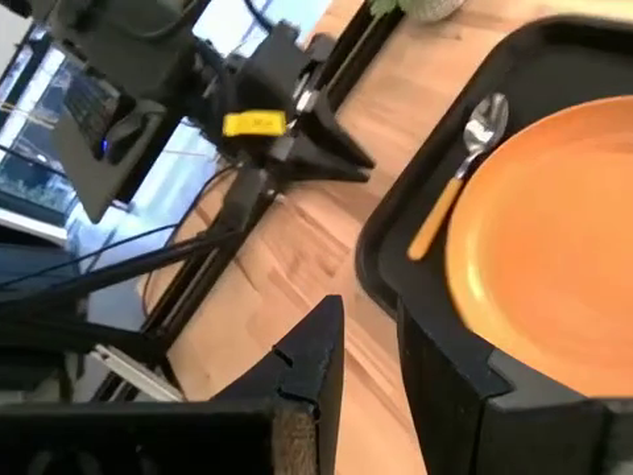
**Question:** How far is the tray @ (572, 60) displaced sideways from the gripper fingers?
**Answer:** Right 9.2 in.

**Question:** Please find the distance between the yellow-orange handle @ (423, 238) and the gripper's fingertips.
**Answer:** 14.2 in.

**Question:** Along the tool's pointing axis, how far past the tip is the tray @ (572, 60)?
**Answer:** 14.8 in.

